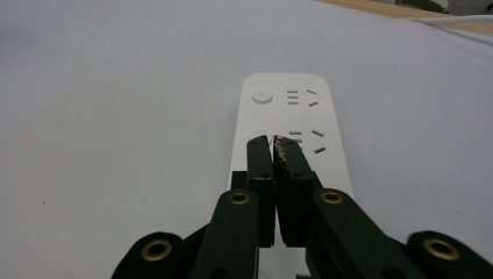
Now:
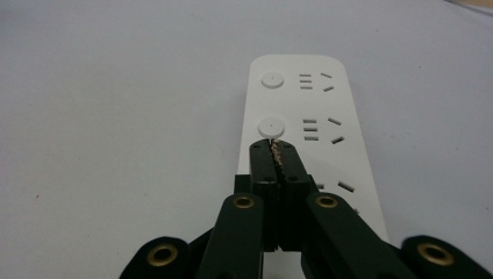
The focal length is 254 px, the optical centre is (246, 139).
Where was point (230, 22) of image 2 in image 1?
[226, 42]
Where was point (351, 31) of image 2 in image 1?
[338, 51]
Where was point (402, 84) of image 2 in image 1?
[384, 99]
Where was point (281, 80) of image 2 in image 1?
[271, 96]
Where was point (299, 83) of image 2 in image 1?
[287, 98]
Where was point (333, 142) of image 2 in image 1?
[315, 152]
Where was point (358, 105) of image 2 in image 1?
[343, 118]
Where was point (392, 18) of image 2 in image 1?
[376, 38]
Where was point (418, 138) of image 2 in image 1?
[397, 149]
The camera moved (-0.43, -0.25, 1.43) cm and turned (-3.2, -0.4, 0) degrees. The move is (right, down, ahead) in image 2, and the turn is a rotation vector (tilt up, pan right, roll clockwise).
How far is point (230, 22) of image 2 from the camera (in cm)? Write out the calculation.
In image 1: (226, 42)
Lens distortion: small
With the camera's turn undone = (226, 42) rotated by (3.2, 0.4, 0) degrees = (227, 25)
Parallax in x = 227 - 230 = -3 px, too small to triangulate
Estimated depth ≈ 27.6 cm
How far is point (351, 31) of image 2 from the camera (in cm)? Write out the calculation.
In image 1: (338, 51)
Lens distortion: small
With the camera's turn undone = (338, 51) rotated by (3.2, 0.4, 0) degrees = (342, 35)
Parallax in x = 342 - 351 = -9 px, too small to triangulate
Estimated depth ≈ 25.5 cm
